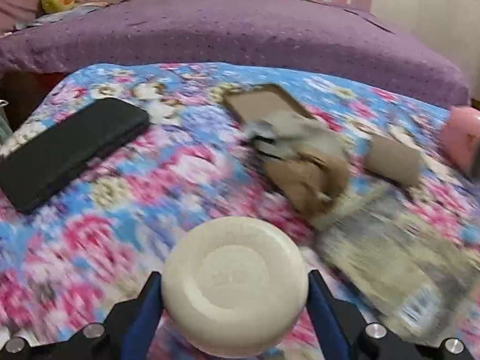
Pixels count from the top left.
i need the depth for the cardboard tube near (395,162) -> roughly 8.6 in
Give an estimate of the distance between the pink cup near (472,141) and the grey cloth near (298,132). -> roughly 7.8 in
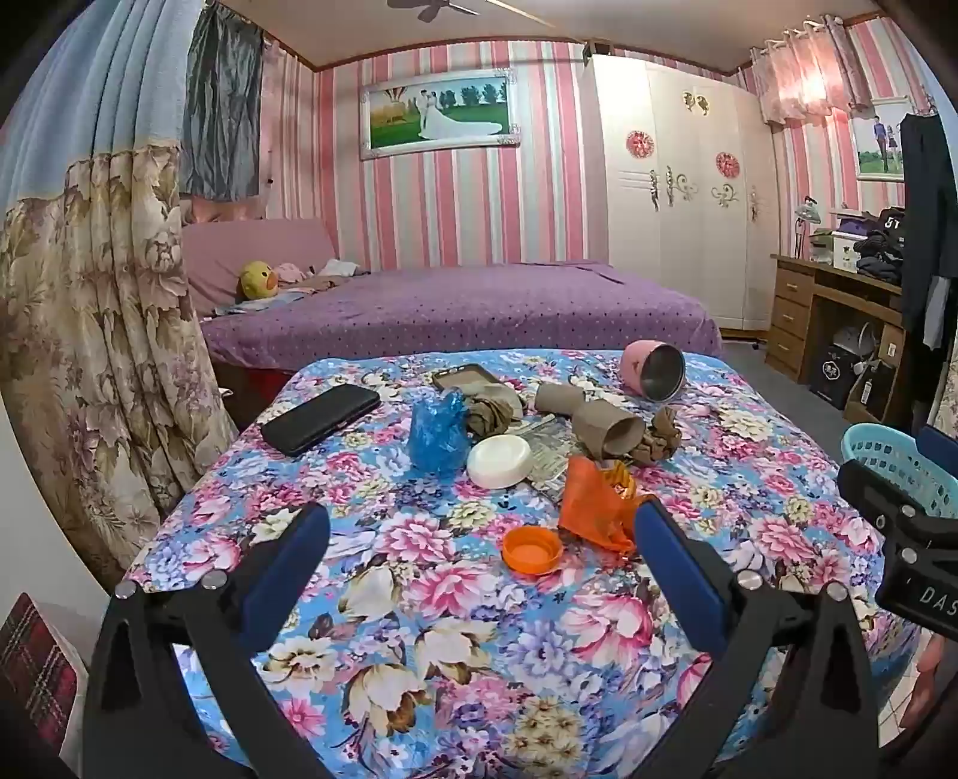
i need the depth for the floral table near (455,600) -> roughly 8.2 in
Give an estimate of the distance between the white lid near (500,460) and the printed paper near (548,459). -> roughly 1.9 in
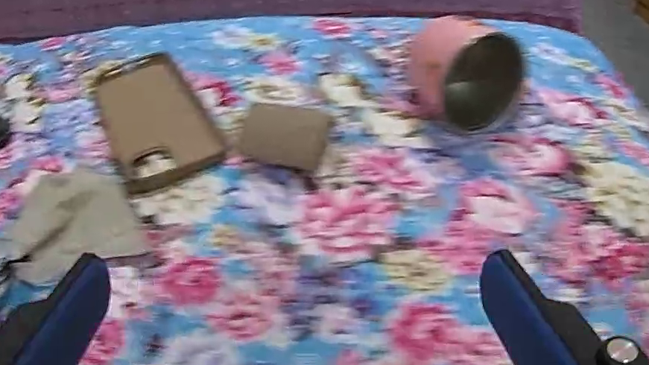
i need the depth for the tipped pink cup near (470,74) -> roughly 13.2 in
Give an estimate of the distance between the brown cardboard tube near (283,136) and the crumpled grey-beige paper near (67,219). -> roughly 5.6 in
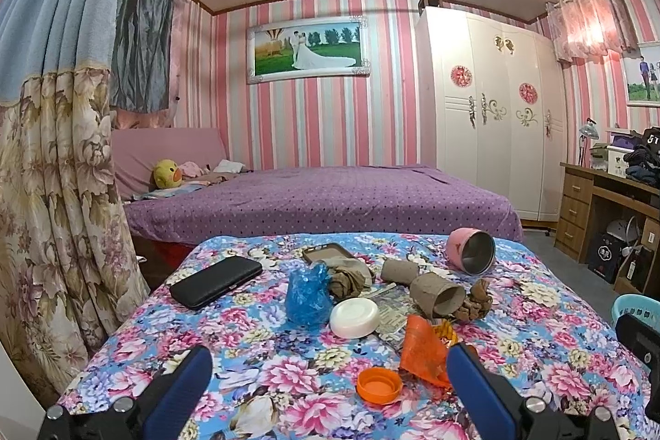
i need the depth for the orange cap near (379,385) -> roughly 9.7 in
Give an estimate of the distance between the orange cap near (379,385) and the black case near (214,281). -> roughly 11.8 in
